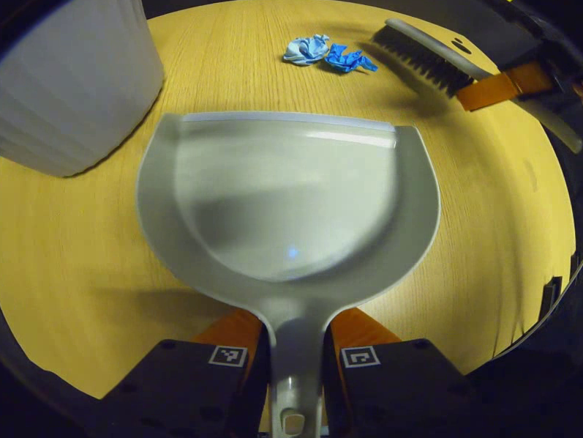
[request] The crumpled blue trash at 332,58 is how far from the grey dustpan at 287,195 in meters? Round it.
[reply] 0.15
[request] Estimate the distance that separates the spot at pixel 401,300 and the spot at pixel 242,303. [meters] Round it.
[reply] 0.12
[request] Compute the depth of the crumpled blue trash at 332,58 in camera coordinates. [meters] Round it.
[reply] 0.16
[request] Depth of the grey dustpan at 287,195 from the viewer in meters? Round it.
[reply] 0.16
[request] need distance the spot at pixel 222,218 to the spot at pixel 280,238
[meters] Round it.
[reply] 0.04
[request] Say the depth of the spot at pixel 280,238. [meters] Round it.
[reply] 0.15
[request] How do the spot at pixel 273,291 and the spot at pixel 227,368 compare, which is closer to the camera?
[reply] spot at pixel 227,368
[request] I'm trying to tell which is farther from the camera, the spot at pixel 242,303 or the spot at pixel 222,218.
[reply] spot at pixel 222,218
